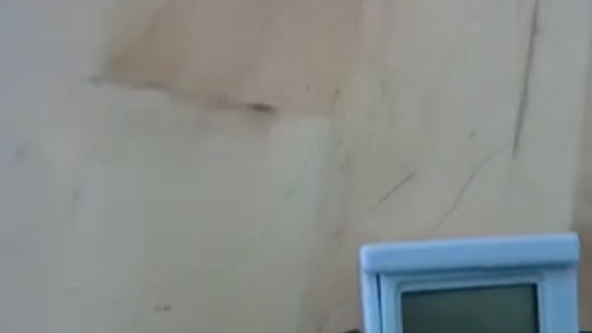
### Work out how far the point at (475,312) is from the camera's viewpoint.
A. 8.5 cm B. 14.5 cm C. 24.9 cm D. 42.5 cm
A

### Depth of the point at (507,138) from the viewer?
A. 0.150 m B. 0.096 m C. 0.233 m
B

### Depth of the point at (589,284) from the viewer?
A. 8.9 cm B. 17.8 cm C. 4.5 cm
A

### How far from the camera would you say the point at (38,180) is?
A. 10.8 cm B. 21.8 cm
A

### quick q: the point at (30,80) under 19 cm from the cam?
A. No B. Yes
B

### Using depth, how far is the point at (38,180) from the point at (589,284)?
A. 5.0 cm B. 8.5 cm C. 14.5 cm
B

